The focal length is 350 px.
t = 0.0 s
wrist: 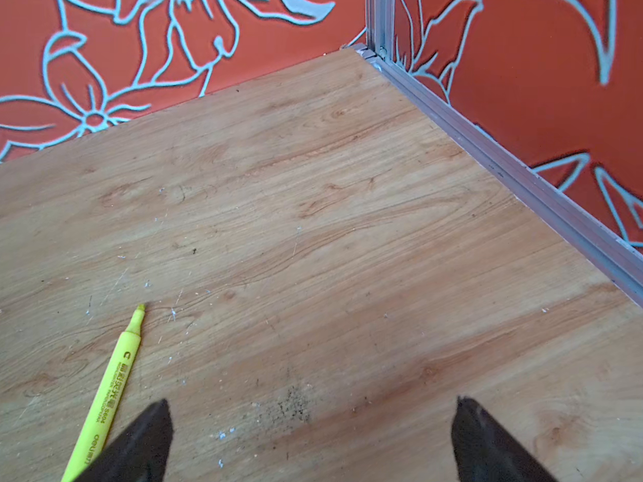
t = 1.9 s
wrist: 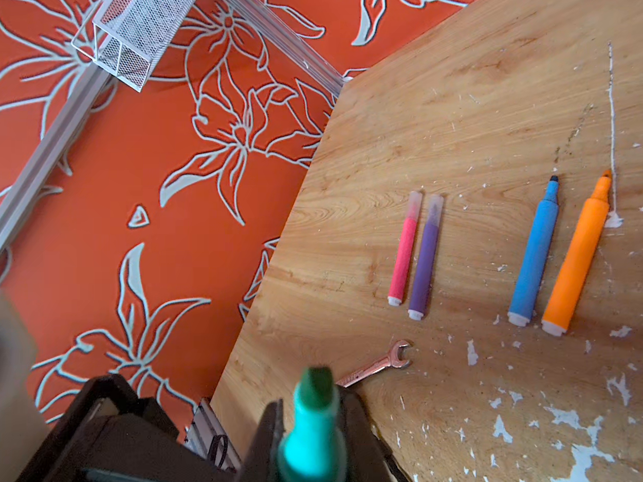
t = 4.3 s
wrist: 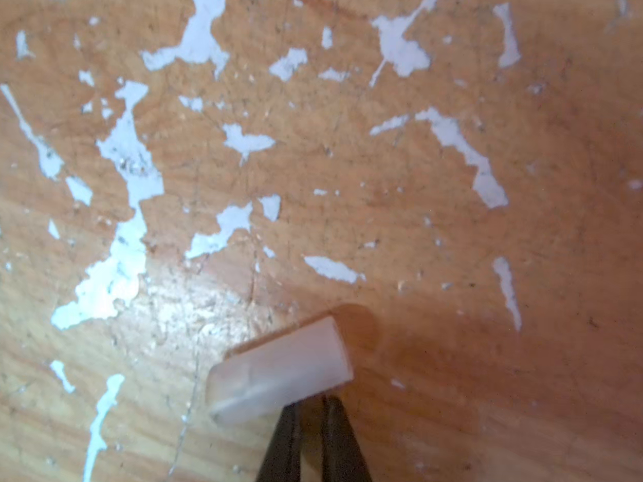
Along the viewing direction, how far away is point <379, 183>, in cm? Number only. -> 9.3
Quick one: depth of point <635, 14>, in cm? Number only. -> 8.5
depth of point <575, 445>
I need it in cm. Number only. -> 9.8
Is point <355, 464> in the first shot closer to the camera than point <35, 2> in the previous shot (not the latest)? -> yes
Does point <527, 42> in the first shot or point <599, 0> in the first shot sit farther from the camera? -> point <527, 42> in the first shot
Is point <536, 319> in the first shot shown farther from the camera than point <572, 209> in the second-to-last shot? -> no
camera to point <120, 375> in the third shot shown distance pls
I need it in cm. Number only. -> 10.3
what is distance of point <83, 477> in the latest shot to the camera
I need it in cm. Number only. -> 10.7
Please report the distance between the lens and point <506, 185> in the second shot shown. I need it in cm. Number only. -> 33.9
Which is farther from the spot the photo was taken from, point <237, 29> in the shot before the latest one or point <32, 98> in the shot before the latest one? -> point <237, 29> in the shot before the latest one
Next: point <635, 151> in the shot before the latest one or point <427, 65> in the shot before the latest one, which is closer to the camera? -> point <635, 151> in the shot before the latest one
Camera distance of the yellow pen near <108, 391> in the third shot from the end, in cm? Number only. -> 23.7
